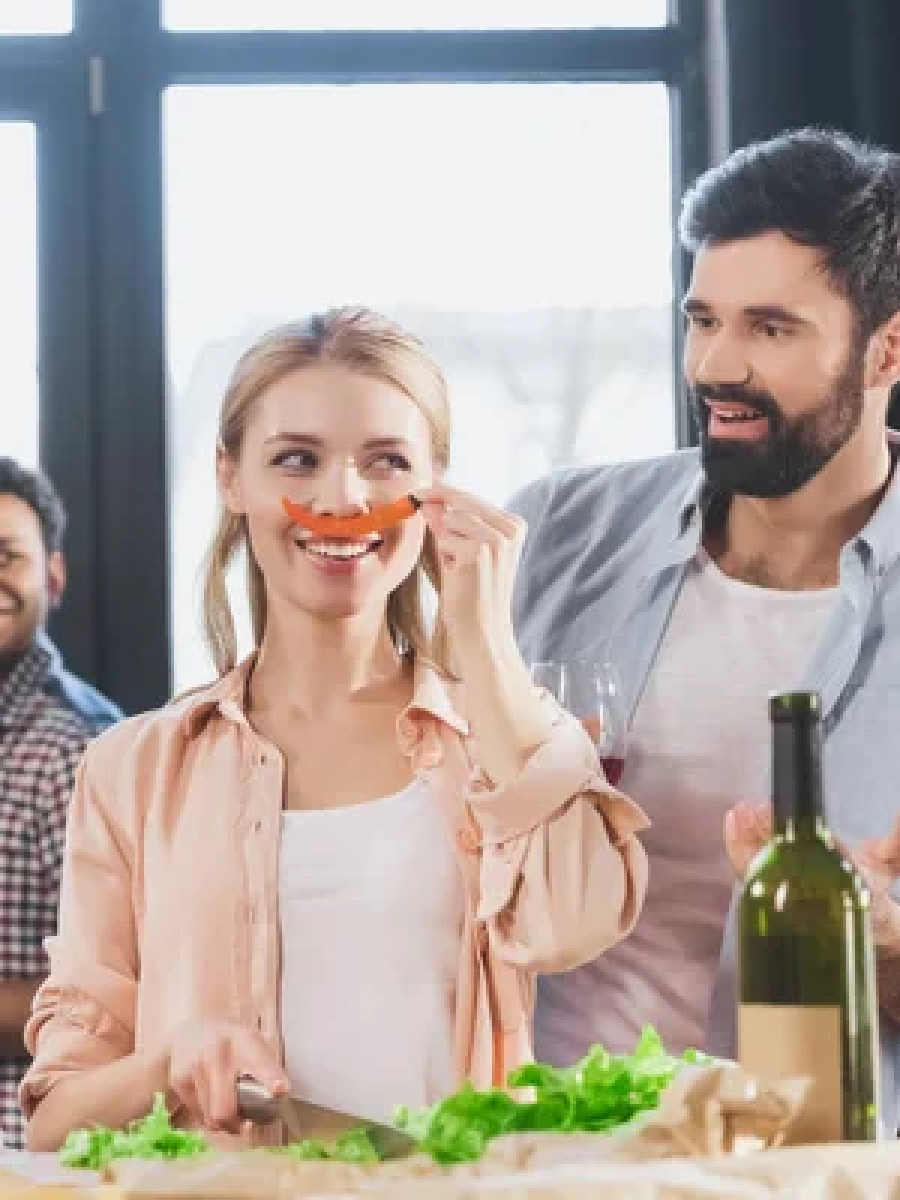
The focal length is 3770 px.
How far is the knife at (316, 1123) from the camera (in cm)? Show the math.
Opposite edges: (236, 1093), (412, 1152)
True size parallel to the image plane ≈ 10.5 cm
Size in pixels = √((412 - 236)² + (1152 - 1093)²) = 186 px
Depth = focal length · true size / size in pixels = 3770 · 10.5 / 186 = 212.8 cm
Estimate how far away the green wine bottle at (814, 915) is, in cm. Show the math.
Opposite edges: (800, 692), (809, 1142)
True size parallel to the image plane ≈ 22.2 cm
Size in pixels = √((809 - 800)² + (1142 - 692)²) = 450 px
Depth = focal length · true size / size in pixels = 3770 · 22.2 / 450 = 186.0 cm
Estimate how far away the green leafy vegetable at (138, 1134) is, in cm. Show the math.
Opposite edges: (58, 1159), (206, 1138)
True size parallel to the image plane ≈ 7.6 cm
Size in pixels = √((206 - 58)² + (1159 - 1138)²) = 149 px
Depth = focal length · true size / size in pixels = 3770 · 7.6 / 149 = 192.3 cm
